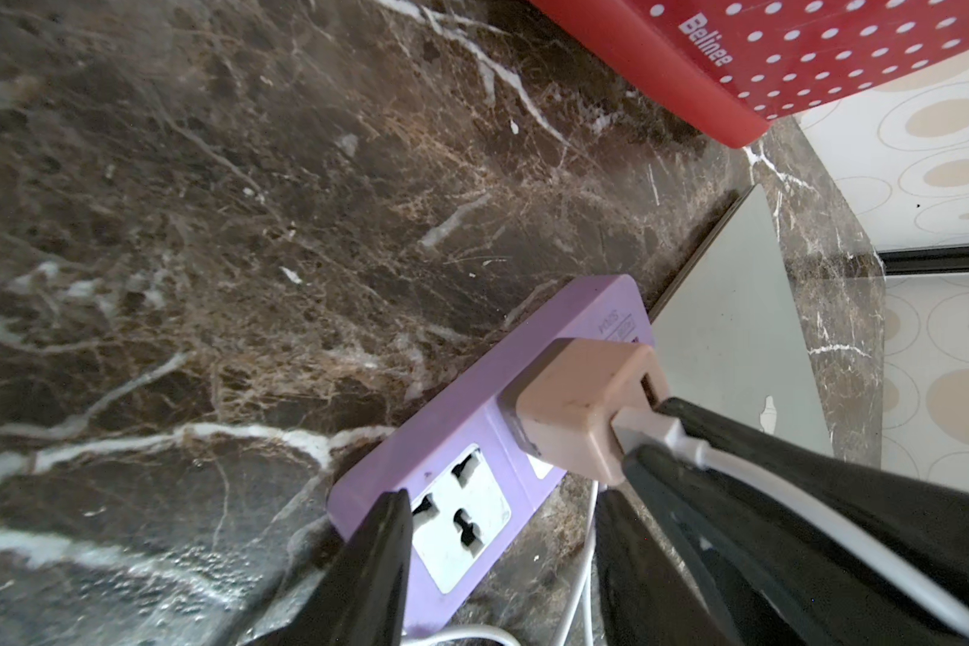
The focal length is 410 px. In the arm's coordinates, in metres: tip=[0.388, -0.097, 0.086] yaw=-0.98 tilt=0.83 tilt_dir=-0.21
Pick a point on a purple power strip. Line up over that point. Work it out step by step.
Purple power strip: at (464, 423)
Where the gripper would land: (400, 452)
Error right in the image ≈ 0.019 m
Error up in the image ≈ 0.009 m
Image right, in the arm's axes = (cos(yaw), sin(yaw)) = (cos(-0.98), sin(-0.98)) = (0.557, -0.830)
Image up, in the arm's axes = (-sin(yaw), cos(yaw)) = (0.830, 0.557)
Move = error right * image right + error up * image up = 0.019 * (0.557, -0.830) + 0.009 * (0.830, 0.557) = (0.018, -0.011) m
Target = tip + move = (0.388, -0.097) + (0.018, -0.011) = (0.406, -0.108) m
Length of the move = sqrt(0.018^2 + (-0.011)^2) = 0.021 m
Lined up to begin with (within 0.02 m)? 0.021 >= 0.02, so no
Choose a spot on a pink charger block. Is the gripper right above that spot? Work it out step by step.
Pink charger block: at (570, 405)
Where the gripper would land: (400, 452)
Error right in the image ≈ 0.034 m
Error up in the image ≈ 0.018 m
Image right, in the arm's axes = (cos(yaw), sin(yaw)) = (cos(-0.98), sin(-0.98)) = (0.557, -0.830)
Image up, in the arm's axes = (-sin(yaw), cos(yaw)) = (0.830, 0.557)
Move = error right * image right + error up * image up = 0.034 * (0.557, -0.830) + 0.018 * (0.830, 0.557) = (0.034, -0.018) m
Target = tip + move = (0.388, -0.097) + (0.034, -0.018) = (0.422, -0.115) m
Length of the move = sqrt(0.034^2 + (-0.018)^2) = 0.038 m
Lined up (within 0.02 m)? 0.038 >= 0.02, so no
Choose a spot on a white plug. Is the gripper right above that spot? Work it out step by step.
White plug: at (651, 427)
Where the gripper would land: (400, 452)
Error right in the image ≈ 0.039 m
Error up in the image ≈ 0.016 m
Image right, in the arm's axes = (cos(yaw), sin(yaw)) = (cos(-0.98), sin(-0.98)) = (0.557, -0.830)
Image up, in the arm's axes = (-sin(yaw), cos(yaw)) = (0.830, 0.557)
Move = error right * image right + error up * image up = 0.039 * (0.557, -0.830) + 0.016 * (0.830, 0.557) = (0.035, -0.023) m
Target = tip + move = (0.388, -0.097) + (0.035, -0.023) = (0.423, -0.120) m
Length of the move = sqrt(0.035^2 + (-0.023)^2) = 0.042 m
Lined up (within 0.02 m)? 0.042 >= 0.02, so no
